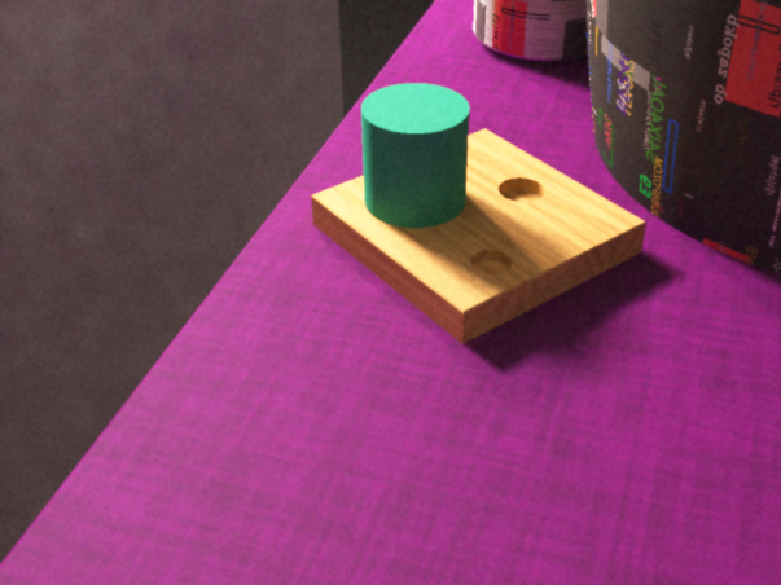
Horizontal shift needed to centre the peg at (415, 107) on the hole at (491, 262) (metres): 0.04
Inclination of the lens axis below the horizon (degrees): 37
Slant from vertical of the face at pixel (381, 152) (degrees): 0
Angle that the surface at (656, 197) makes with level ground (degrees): 79
